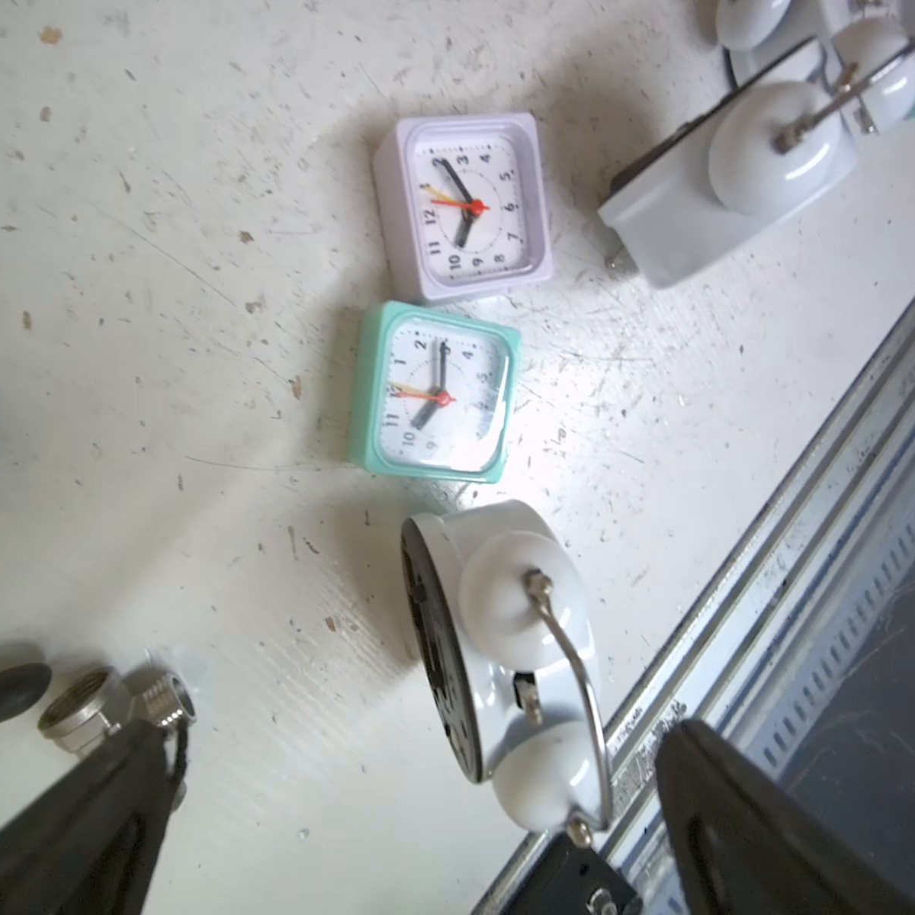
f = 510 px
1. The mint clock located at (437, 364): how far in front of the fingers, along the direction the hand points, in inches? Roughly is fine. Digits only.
5
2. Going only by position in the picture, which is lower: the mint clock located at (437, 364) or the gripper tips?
the gripper tips
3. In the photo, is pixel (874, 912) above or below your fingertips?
below
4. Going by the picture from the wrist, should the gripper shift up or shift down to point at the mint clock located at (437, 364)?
up
